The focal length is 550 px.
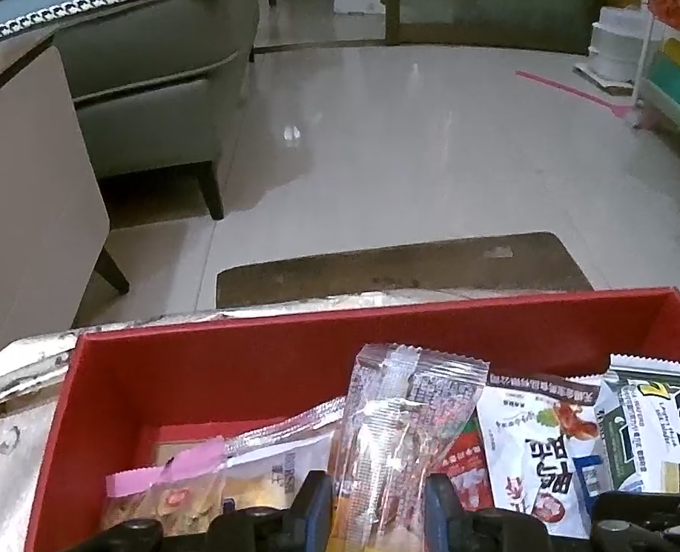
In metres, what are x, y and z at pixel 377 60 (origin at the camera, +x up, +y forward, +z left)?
(0.626, 1.507, -0.097)

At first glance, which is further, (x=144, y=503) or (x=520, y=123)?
(x=520, y=123)

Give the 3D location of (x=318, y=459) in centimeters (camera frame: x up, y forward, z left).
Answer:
(-6.9, 20.1, 0.9)

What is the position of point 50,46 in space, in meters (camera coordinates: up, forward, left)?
(0.267, 0.519, 0.324)

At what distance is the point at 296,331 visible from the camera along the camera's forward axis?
22.7 cm

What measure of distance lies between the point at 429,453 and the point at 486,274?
0.863 ft

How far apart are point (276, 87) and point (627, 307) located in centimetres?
127.8

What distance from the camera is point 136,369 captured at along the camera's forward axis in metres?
0.23

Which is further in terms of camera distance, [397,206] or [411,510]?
[397,206]

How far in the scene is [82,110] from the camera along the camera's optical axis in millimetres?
689

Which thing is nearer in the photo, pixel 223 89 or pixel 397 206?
pixel 223 89

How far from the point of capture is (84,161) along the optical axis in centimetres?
62.2

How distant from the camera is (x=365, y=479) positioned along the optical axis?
0.14 m

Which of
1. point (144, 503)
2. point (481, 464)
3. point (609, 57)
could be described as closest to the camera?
point (144, 503)

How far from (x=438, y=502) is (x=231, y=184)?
3.038 feet

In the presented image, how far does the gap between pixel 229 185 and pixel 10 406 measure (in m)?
0.75

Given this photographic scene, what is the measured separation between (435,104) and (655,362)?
45.83 inches

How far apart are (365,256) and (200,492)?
264 millimetres

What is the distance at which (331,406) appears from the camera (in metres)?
0.24

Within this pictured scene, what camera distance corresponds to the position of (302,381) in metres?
0.24

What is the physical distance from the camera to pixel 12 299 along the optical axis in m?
0.45

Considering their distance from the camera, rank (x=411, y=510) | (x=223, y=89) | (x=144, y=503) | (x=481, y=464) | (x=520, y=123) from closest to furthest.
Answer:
(x=411, y=510)
(x=144, y=503)
(x=481, y=464)
(x=223, y=89)
(x=520, y=123)

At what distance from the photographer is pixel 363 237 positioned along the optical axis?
0.85 m
